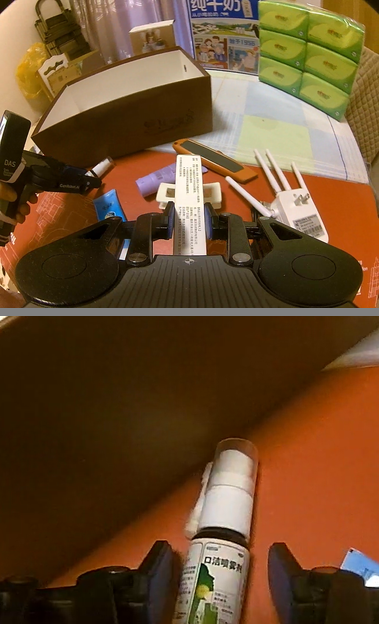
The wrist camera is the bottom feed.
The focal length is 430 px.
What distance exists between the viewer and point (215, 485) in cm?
17.1

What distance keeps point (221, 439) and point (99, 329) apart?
0.330ft

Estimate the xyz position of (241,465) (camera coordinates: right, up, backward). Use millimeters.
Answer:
(21, 2, -177)

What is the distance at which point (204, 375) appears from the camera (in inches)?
5.40

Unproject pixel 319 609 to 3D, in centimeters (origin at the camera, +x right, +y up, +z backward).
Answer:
(3.2, -3.5, -9.9)

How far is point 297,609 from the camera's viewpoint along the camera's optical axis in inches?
3.93

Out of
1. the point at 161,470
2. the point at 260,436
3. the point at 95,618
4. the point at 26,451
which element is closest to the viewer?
the point at 95,618

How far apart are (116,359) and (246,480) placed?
0.088 metres

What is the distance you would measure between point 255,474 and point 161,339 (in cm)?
8.8

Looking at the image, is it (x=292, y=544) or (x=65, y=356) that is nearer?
(x=65, y=356)

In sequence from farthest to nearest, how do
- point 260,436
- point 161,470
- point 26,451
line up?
point 260,436
point 161,470
point 26,451

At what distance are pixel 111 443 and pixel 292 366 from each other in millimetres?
92

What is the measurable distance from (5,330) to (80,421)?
0.040m

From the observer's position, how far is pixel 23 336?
3.16 inches

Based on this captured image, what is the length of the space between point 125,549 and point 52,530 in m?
0.043

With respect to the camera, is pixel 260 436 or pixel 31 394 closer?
pixel 31 394

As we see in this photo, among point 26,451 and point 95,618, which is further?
point 26,451

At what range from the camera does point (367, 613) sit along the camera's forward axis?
7.9cm

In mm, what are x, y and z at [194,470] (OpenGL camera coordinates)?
(2, 0, -191)

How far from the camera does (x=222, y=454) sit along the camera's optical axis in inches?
7.16

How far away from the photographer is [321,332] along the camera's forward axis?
0.173m

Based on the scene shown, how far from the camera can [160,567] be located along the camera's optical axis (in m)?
0.125

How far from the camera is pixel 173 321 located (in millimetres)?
107
